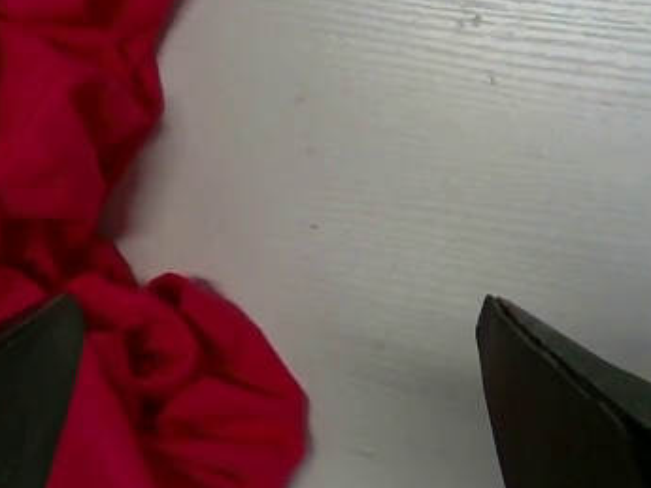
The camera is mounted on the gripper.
the surface at (272, 302) camera depth ... 316mm
estimated depth of the surface at (542, 179) ... 268mm
the surface at (467, 421) distance from viewpoint ... 291mm
